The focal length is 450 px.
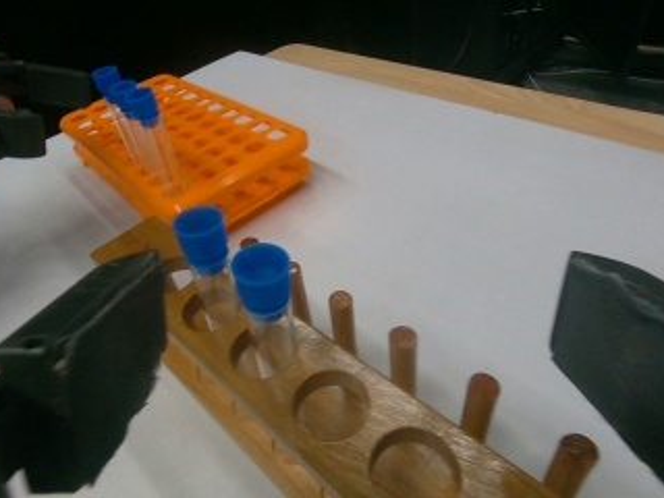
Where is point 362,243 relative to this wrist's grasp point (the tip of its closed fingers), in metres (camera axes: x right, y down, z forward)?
(0.016, -0.010, 0.197)

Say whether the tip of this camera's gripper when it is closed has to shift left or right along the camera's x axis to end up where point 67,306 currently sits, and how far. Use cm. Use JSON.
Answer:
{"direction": "left", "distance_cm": 4.3}

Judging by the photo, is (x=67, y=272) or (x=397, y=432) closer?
(x=397, y=432)

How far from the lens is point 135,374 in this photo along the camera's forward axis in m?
0.07

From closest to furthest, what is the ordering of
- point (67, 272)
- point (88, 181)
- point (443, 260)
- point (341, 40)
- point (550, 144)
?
1. point (443, 260)
2. point (67, 272)
3. point (550, 144)
4. point (88, 181)
5. point (341, 40)

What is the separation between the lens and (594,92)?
5.544 ft

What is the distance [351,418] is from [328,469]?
23 millimetres

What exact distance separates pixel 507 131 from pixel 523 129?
0.044ft

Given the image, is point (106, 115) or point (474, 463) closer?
point (474, 463)

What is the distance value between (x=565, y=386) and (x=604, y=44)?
1764mm

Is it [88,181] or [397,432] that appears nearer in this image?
[397,432]

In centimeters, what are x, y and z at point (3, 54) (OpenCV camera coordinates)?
(-22.4, -13.3, 29.6)

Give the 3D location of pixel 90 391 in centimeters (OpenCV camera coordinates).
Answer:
(-3.4, 2.0, 6.1)

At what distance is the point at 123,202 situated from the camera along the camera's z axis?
387 millimetres

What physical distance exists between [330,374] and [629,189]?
10.95 inches

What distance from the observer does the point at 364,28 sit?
1645mm

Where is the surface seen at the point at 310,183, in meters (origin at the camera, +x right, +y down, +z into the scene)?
(-0.018, -0.054, 0.372)

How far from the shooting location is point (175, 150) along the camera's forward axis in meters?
0.35

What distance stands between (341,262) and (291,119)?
0.721 feet

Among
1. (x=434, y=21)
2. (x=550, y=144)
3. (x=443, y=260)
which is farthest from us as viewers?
(x=434, y=21)

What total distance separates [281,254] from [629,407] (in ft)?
0.27

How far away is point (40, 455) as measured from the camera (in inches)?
2.31

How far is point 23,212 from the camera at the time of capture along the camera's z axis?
0.40 metres

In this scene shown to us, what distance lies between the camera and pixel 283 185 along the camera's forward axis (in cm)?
33.9

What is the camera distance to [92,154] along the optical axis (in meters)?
0.37

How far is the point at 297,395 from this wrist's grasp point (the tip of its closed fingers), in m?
0.05

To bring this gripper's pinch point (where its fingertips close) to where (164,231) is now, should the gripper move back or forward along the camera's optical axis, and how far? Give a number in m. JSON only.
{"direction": "forward", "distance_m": 0.093}
